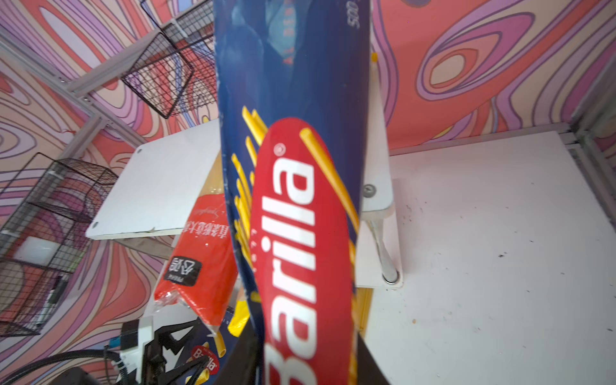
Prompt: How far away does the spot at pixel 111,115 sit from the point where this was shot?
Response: It's roughly 702mm from the lens.

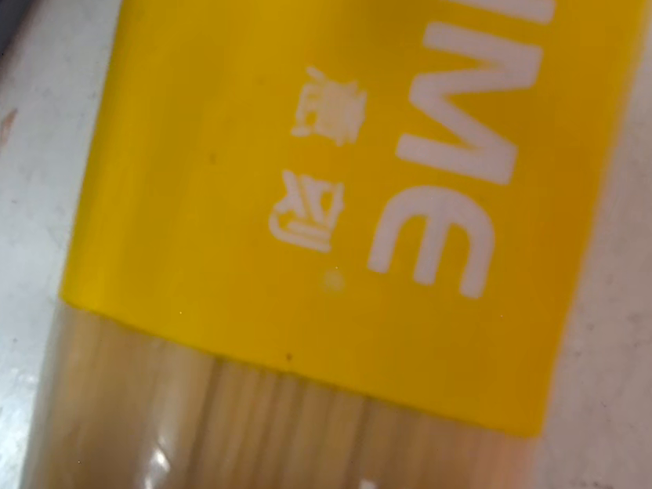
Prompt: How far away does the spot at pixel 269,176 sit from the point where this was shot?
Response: It's roughly 67mm from the lens.

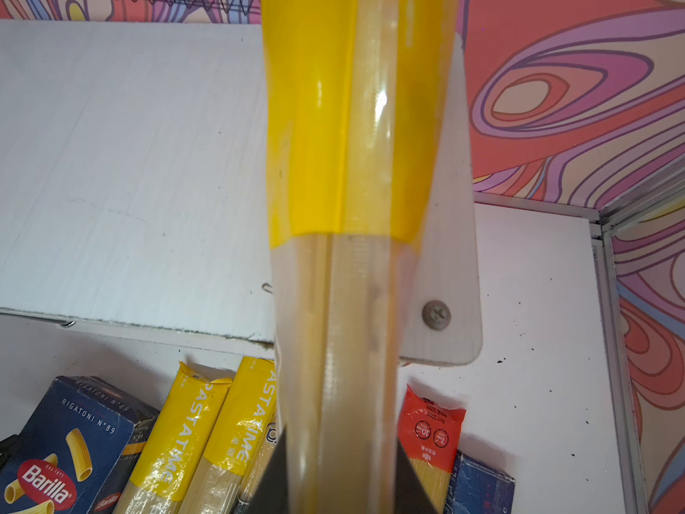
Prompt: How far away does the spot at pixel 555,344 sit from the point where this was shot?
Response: It's roughly 461mm from the lens.

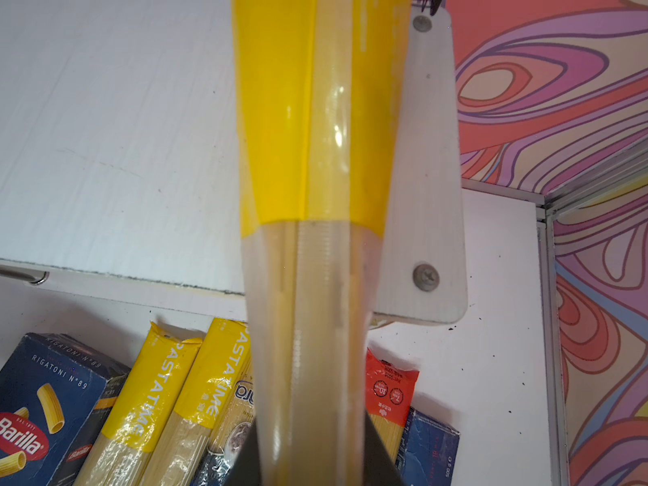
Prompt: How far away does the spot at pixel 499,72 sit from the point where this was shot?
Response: It's roughly 391mm from the lens.

